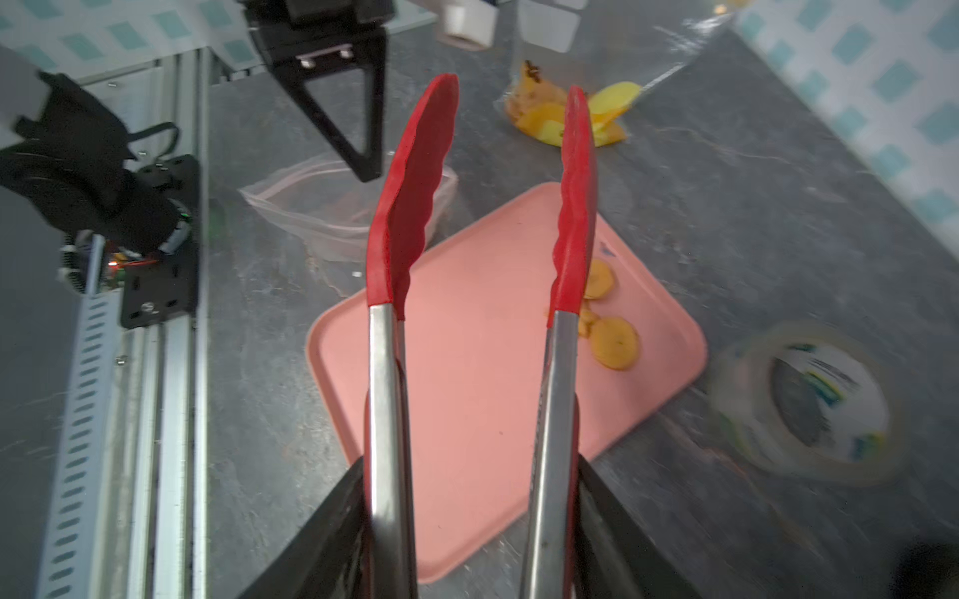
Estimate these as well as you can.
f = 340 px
Q1. Relative to my gripper, is the tape roll on the left or the right?
A1. right

Q2. How far apart sideways are the gripper tips and the pink tray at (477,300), and in what direction?
A2. 0.003 m to the right

Q3. What's the forward offset of the pink tray from the fingertips along the tool axis?
A3. ~0.221 m

